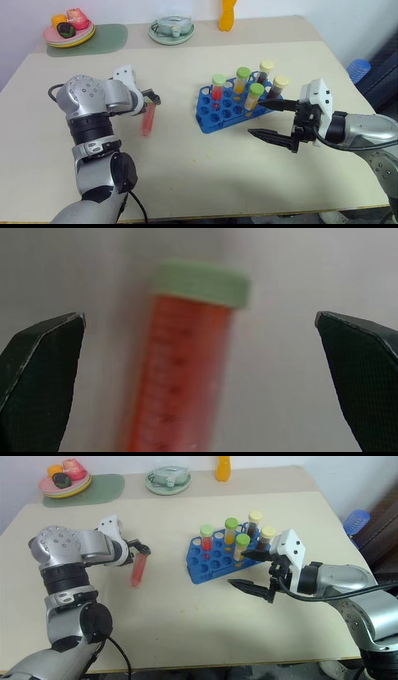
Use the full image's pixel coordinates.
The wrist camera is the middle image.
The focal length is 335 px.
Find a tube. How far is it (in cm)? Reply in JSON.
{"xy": [175, 404], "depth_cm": 11.5}
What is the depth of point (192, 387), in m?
0.12
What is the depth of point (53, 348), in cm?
7.7
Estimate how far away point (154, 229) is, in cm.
12.8
